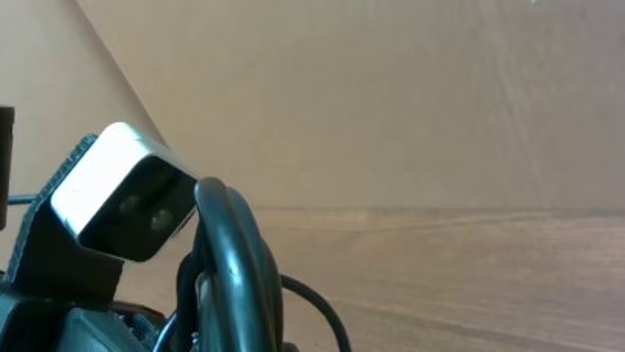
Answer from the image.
Tell me how far into the scene the point at (119, 153) sits, measured from the camera. Round it. Reply in plain English. Answer: Roughly 17 centimeters from the viewpoint.
How much further away from here is the point at (615, 314) than the point at (55, 236)? Round it. Reply in plain English. Answer: Estimated 24 centimeters.
Depth check: which is nearer the camera, the point at (624, 230) or the point at (171, 28)? Reply in plain English. Answer: The point at (624, 230) is closer to the camera.
Checking: how far is the point at (133, 331) from my camera right now? Round it. Reply in plain English. Answer: I'd estimate 18 centimeters.
I want to know how far the point at (165, 17) is from the camera. Round it. Reply in plain English. Answer: The point at (165, 17) sits about 74 centimeters away.
